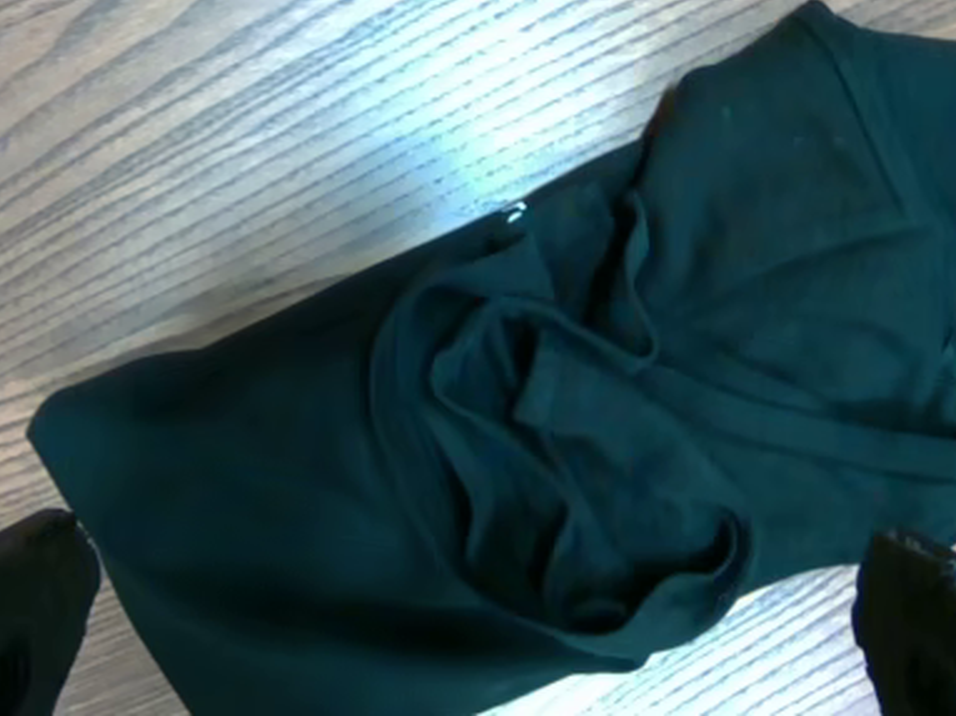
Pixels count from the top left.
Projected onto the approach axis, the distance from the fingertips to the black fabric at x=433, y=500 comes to 0.133 m.
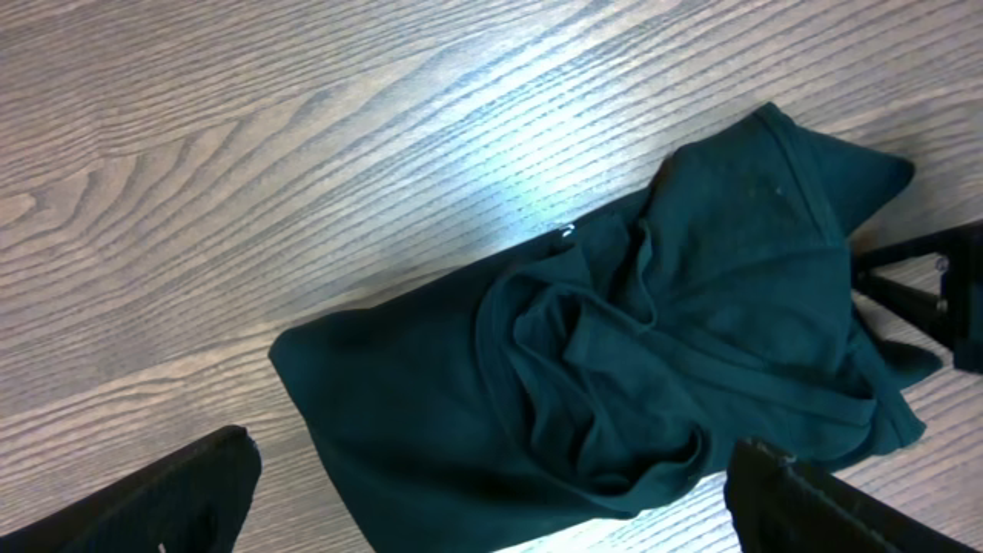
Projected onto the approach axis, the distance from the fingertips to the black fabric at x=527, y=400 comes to 0.140 m.
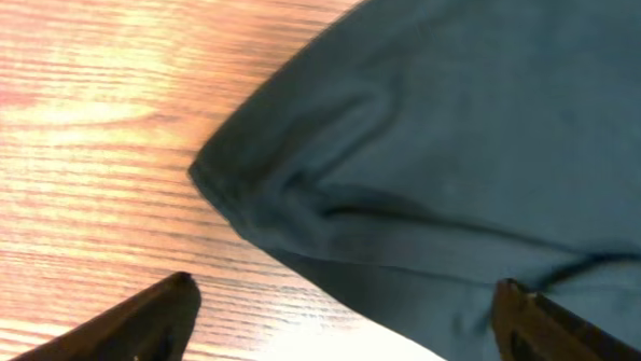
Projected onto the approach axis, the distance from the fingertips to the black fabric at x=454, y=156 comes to 0.089 m.
